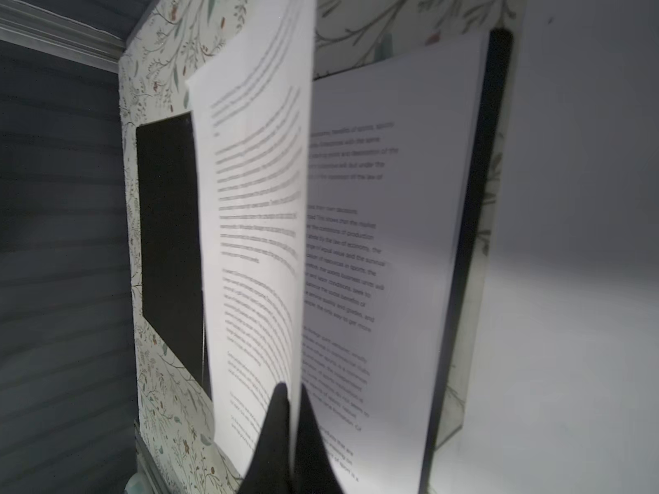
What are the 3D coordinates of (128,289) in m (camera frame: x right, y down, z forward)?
(-0.436, 0.086, 0.547)

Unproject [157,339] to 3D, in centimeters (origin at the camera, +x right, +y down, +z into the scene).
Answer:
(-28.7, 14.5, 43.0)

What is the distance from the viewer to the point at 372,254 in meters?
0.166

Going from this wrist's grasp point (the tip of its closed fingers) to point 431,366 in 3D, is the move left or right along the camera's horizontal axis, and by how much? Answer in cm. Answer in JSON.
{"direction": "right", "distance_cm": 6.5}

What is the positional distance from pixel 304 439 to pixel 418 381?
0.105m

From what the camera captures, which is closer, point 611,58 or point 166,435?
point 611,58

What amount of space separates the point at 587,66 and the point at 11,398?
2.576 feet

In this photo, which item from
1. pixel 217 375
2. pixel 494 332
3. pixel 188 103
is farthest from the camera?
pixel 188 103

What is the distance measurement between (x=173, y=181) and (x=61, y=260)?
33.7 centimetres

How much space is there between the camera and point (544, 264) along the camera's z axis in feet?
0.406

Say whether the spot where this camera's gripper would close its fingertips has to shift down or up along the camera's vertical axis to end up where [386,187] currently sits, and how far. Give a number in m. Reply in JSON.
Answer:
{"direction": "up", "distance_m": 0.079}

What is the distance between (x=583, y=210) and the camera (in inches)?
4.54

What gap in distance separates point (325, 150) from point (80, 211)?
555 mm

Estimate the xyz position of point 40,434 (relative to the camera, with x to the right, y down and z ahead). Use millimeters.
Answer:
(-544, 333, 457)

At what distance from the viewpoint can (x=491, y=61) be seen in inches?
4.94

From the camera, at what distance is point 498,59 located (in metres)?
0.124

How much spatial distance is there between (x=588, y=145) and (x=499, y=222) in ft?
0.117

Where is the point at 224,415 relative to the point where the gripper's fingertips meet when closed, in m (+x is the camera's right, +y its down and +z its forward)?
(-0.089, 0.106, 0.168)

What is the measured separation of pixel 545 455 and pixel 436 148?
0.428 ft

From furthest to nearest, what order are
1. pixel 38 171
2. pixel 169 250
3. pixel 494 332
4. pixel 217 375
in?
pixel 38 171, pixel 169 250, pixel 217 375, pixel 494 332

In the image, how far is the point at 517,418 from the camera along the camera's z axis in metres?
0.134

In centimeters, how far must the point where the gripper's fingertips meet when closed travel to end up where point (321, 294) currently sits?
10.0

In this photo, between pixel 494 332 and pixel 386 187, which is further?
pixel 386 187

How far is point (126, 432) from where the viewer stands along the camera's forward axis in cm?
57.7

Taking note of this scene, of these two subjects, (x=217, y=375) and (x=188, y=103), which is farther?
(x=188, y=103)

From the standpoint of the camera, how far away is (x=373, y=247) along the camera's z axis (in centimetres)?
16.5

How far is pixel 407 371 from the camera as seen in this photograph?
159mm
